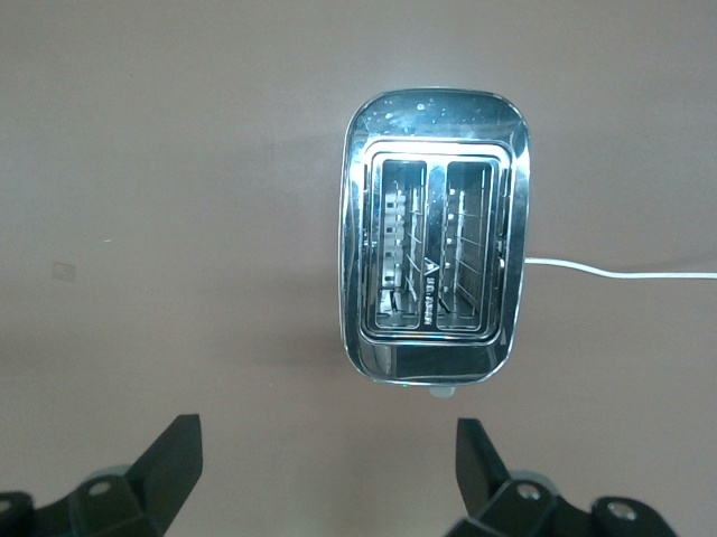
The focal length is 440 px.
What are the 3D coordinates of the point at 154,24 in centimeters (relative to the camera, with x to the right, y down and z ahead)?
(-24.3, -28.9, 50.3)

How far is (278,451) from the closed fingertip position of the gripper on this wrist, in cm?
47.5

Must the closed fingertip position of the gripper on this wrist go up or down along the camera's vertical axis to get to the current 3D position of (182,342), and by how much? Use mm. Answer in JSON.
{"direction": "down", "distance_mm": 35}

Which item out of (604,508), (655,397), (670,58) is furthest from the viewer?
(655,397)

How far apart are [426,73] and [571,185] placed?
0.727 ft

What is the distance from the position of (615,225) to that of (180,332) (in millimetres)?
567

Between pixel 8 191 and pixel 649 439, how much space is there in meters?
0.890

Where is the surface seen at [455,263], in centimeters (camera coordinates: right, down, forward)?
(9.7, -0.7, 44.8)

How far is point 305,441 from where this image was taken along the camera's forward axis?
585 millimetres

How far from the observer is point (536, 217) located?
53.1 cm

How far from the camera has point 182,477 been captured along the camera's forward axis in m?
0.136

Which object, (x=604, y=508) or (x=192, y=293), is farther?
(x=192, y=293)

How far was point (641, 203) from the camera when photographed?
526 mm

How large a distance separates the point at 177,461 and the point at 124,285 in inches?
19.34

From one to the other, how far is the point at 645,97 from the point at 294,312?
19.58 inches

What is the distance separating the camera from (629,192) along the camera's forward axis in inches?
20.65

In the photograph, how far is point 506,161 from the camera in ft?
1.130

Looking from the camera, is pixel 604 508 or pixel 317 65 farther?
pixel 317 65

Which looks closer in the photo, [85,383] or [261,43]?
[261,43]

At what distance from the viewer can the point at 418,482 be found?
0.593 meters

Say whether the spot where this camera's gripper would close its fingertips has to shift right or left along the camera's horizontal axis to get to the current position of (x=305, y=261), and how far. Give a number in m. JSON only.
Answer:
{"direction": "left", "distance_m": 0.060}

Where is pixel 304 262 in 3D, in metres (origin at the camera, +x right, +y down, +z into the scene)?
(-0.072, -0.010, 0.545)

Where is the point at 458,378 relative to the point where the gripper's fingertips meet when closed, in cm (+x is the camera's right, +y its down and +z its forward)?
(9.5, 3.4, 21.1)

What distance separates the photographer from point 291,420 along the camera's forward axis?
22.84 inches

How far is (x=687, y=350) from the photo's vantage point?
555 millimetres

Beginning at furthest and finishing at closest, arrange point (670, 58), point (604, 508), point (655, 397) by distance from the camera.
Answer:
point (655, 397)
point (670, 58)
point (604, 508)

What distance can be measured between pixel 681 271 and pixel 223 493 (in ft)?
2.209
